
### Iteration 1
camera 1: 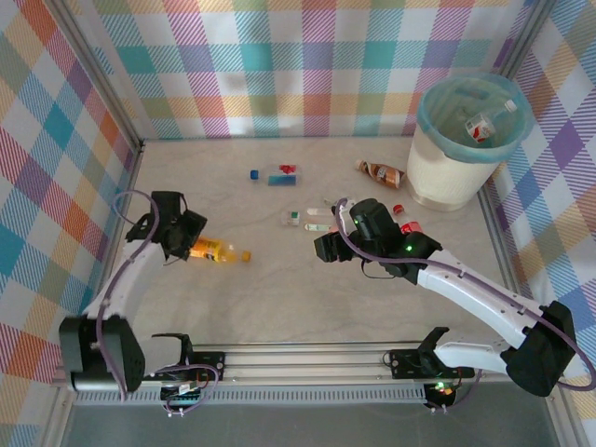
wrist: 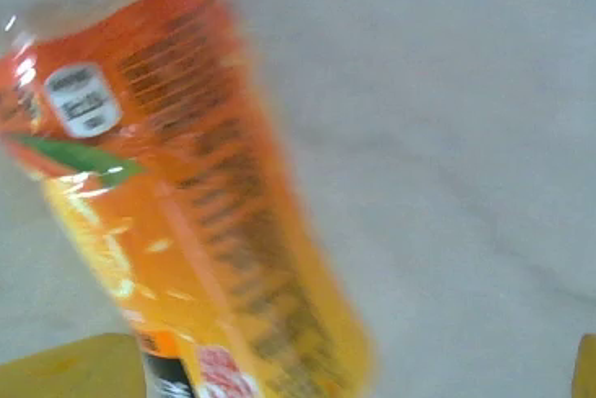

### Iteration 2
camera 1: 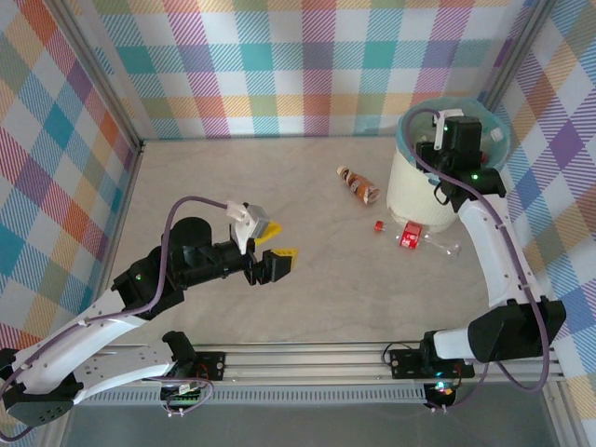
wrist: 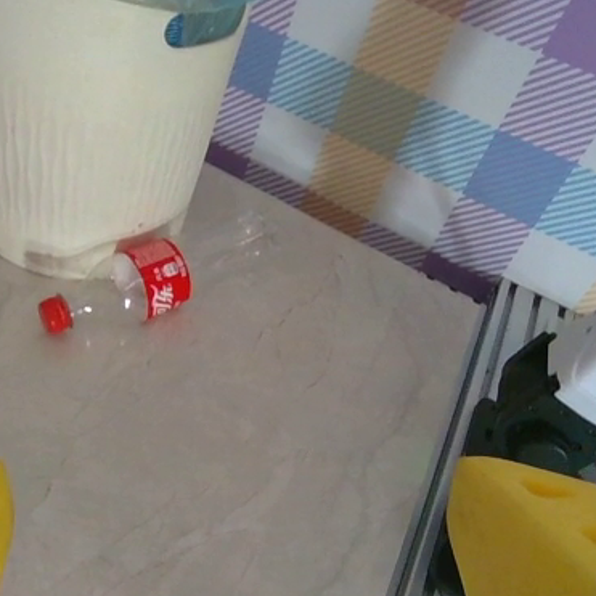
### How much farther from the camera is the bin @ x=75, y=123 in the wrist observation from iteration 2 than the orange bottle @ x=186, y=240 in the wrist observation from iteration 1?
33 centimetres

